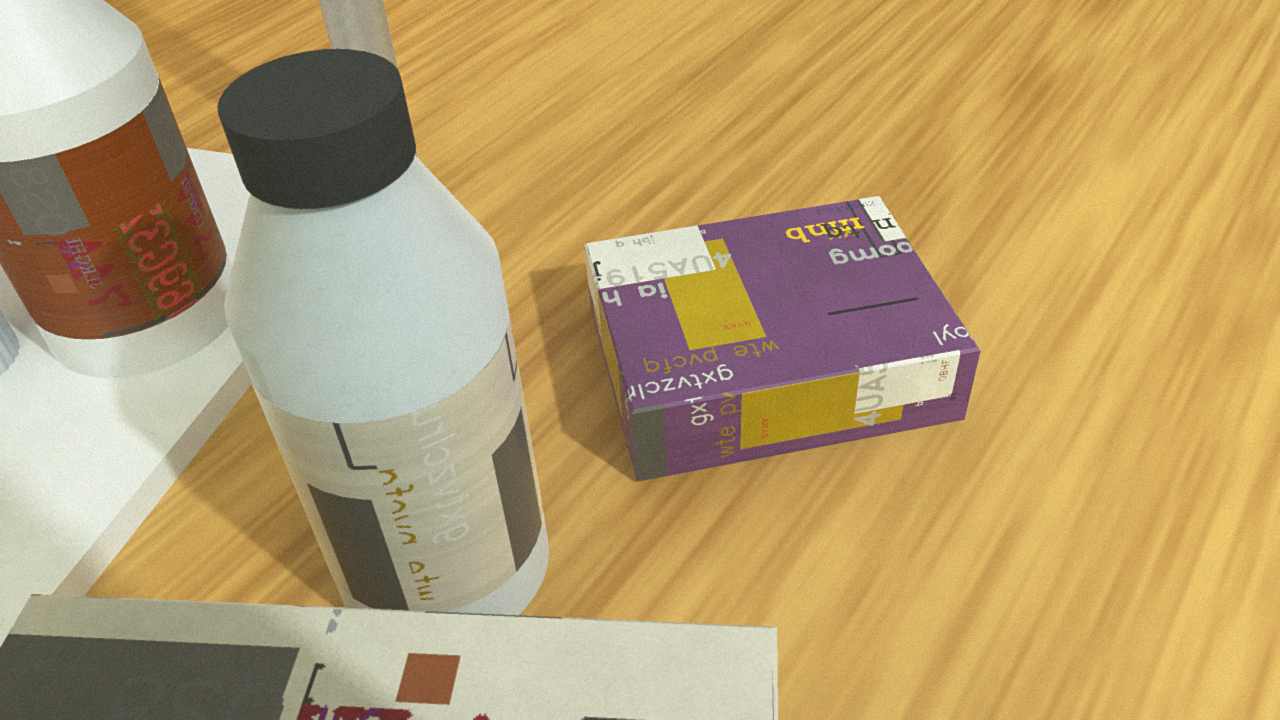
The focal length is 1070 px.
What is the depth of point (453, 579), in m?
0.230
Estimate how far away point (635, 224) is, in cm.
36.3
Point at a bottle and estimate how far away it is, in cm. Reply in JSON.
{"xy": [380, 343], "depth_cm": 18.4}
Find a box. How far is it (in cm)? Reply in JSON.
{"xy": [774, 336], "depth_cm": 27.9}
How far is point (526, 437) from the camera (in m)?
0.232
